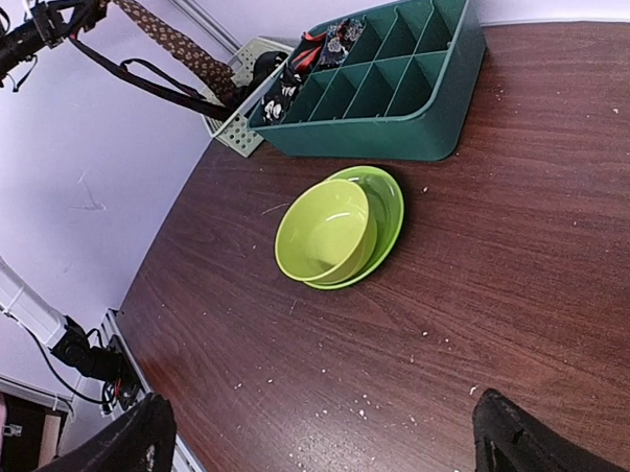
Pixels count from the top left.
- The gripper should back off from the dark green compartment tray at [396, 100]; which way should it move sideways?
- Left.
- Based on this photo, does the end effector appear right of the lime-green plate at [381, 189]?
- No.
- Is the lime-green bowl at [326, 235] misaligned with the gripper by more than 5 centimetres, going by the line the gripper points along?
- Yes.
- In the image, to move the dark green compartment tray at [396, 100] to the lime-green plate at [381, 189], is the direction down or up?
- Down.
